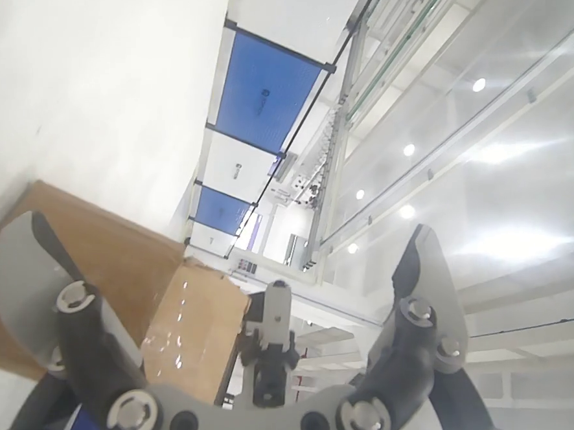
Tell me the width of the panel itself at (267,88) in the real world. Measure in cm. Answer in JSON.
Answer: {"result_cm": 92.6}
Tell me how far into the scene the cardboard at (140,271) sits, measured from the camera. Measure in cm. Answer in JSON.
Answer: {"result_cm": 14.3}
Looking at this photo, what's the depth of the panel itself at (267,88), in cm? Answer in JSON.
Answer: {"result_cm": 352.5}
